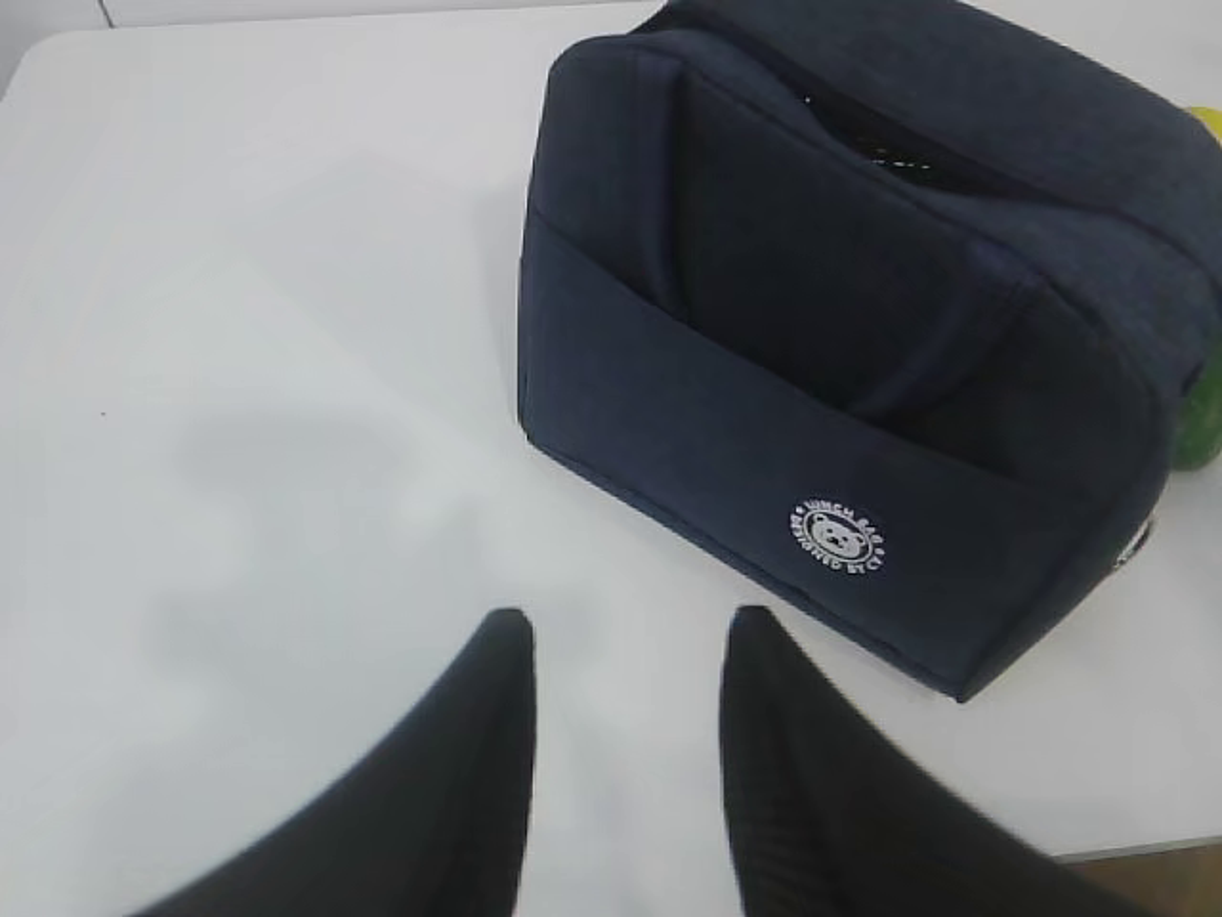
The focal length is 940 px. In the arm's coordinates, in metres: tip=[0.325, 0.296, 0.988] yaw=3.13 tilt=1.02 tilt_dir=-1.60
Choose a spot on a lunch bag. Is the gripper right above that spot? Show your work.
Lunch bag: at (858, 363)
Spot straight below the gripper: (604, 911)
Error right in the picture ~ 0.046 m
Error up in the picture ~ 0.079 m
Picture right, in the arm's axes = (cos(yaw), sin(yaw)) = (cos(3.13), sin(3.13)) = (-1.000, 0.012)
Picture up, in the arm's axes = (-sin(yaw), cos(yaw)) = (-0.012, -1.000)
Move = error right * picture right + error up * picture up = 0.046 * (-1.000, 0.012) + 0.079 * (-0.012, -1.000) = (-0.047, -0.078) m
New position = tip + move = (0.325, 0.296) + (-0.047, -0.078) = (0.278, 0.218) m
Distance to move = sqrt((-0.047)**2 + (-0.078)**2) = 0.091 m
Lined up (within 0.02 m)? 0.091 >= 0.02, so no
